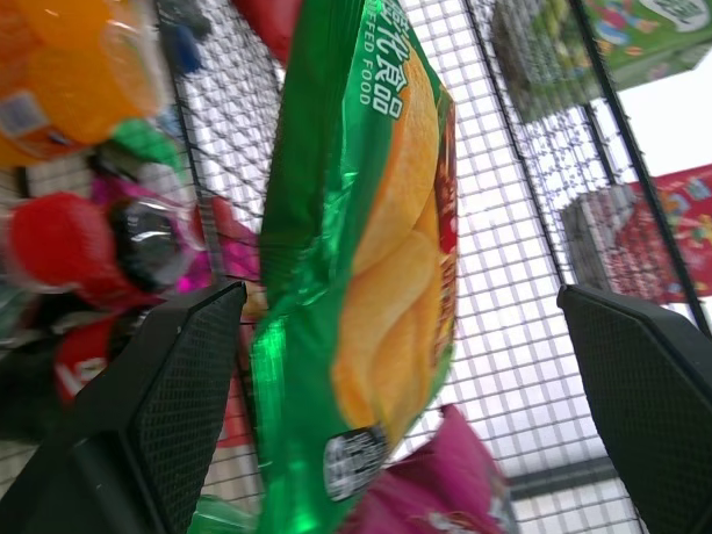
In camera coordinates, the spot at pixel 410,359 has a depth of 135 millimeters.
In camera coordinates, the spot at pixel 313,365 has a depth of 100 millimeters.
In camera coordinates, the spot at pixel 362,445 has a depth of 118 millimeters.
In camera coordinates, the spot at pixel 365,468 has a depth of 119 millimeters.
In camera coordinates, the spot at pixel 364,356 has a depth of 114 millimeters.
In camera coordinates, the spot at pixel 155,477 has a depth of 61 millimeters.
